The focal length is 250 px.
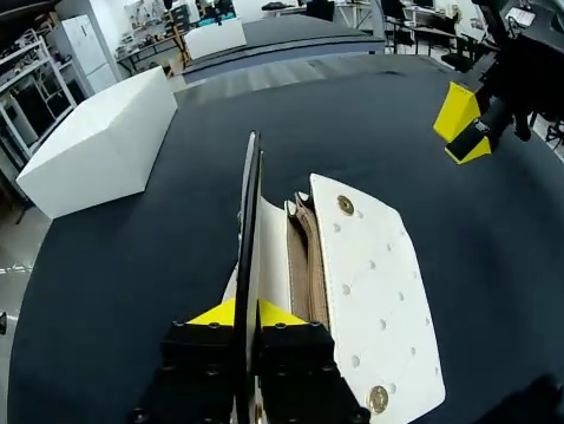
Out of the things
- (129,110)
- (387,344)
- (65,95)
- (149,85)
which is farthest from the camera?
(65,95)

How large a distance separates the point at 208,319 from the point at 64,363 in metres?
0.340

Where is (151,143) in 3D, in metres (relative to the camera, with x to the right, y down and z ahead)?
(-0.273, -0.148, 0.465)

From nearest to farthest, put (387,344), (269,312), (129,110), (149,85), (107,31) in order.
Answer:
(269,312), (387,344), (129,110), (149,85), (107,31)

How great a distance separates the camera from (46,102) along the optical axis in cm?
188.2

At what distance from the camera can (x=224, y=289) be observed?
27.6cm

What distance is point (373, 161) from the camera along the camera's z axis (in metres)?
0.389

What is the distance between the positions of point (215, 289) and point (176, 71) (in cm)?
491.6

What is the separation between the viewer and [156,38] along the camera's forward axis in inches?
140.33

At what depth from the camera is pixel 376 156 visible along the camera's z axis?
39.5cm

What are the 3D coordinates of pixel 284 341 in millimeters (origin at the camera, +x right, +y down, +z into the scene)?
(2, 44, 78)

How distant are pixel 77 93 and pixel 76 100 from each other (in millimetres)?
145

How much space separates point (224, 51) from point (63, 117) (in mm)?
2796

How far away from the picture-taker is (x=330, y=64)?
734mm

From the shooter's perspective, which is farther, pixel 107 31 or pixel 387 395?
pixel 107 31

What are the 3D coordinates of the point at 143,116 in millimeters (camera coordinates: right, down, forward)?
(-284, -204, 438)

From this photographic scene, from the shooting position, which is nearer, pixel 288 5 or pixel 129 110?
pixel 129 110

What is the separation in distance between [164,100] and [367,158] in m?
0.526

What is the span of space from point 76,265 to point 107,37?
511.4cm

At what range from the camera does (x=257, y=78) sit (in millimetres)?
710

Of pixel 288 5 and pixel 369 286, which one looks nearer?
pixel 369 286

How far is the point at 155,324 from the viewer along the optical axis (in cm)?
25.0

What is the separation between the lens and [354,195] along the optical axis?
222 mm
